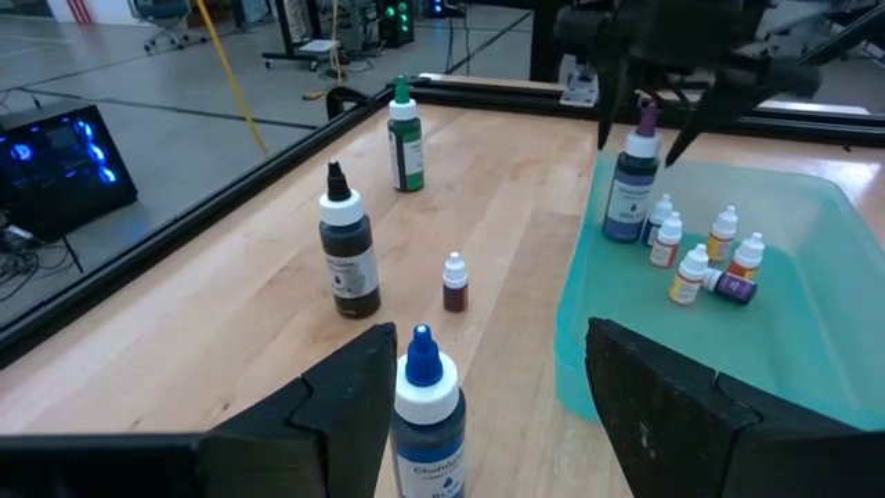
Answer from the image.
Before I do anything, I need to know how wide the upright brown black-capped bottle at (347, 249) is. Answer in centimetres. 3 cm.
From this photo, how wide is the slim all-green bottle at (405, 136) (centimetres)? 4 cm.
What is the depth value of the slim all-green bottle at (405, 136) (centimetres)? 47 cm.
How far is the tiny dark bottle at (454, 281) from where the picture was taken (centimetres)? 34 cm.
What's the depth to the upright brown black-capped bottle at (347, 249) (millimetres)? 315 mm.
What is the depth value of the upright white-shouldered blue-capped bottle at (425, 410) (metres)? 0.18 m.
